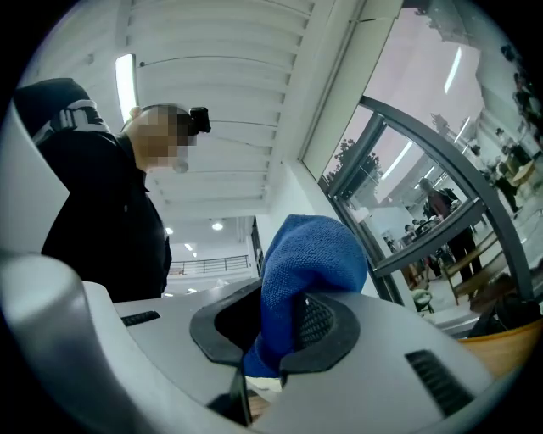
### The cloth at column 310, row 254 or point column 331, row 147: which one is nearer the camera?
The cloth at column 310, row 254.

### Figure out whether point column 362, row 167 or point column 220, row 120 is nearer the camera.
Point column 362, row 167.

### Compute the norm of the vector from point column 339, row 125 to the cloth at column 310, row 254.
Approximately 1.367 metres.

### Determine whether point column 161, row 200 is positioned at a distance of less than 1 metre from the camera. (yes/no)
No.

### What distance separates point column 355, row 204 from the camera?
Approximately 1.055 metres.

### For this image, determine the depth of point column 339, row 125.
Approximately 0.971 metres.

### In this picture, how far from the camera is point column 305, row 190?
Approximately 1.297 metres.

